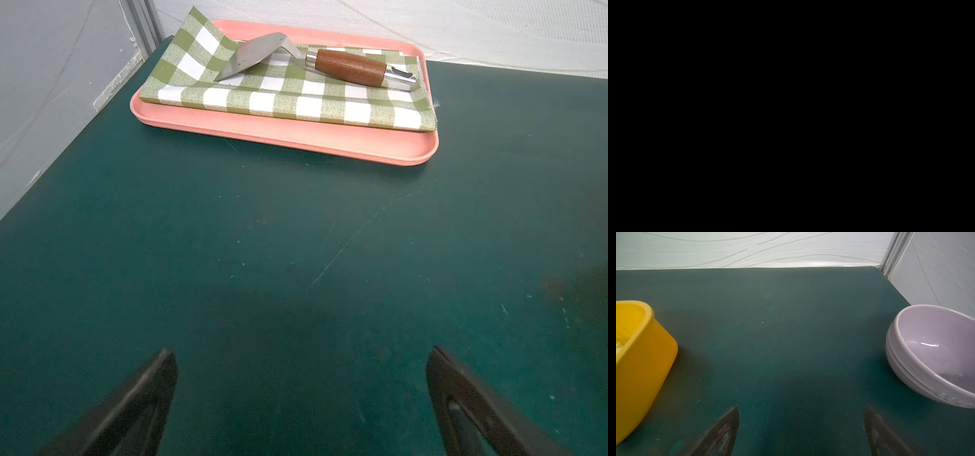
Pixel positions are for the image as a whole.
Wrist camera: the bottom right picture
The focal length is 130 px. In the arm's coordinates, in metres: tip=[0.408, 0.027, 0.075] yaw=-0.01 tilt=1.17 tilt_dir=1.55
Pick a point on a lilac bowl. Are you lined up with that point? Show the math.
Lilac bowl: at (926, 352)
Going straight down, the gripper lands at: (796, 429)
Gap right in the image ≈ 0.185 m
Gap up in the image ≈ 0.085 m
Image right, in the arm's axes = (cos(yaw), sin(yaw)) = (cos(-0.01), sin(-0.01)) = (1.000, -0.010)
Image up, in the arm's axes = (-sin(yaw), cos(yaw)) = (0.010, 1.000)
Move = gap right · image right + gap up · image up = 0.185 · (1.000, -0.010) + 0.085 · (0.010, 1.000) = (0.186, 0.083) m
Target = tip + move = (0.408, 0.027) + (0.186, 0.083) = (0.594, 0.110) m
Distance to move = √(0.186² + 0.083²) = 0.204 m
Lined up (within 0.02 m)? 0.204 ≥ 0.02, so no
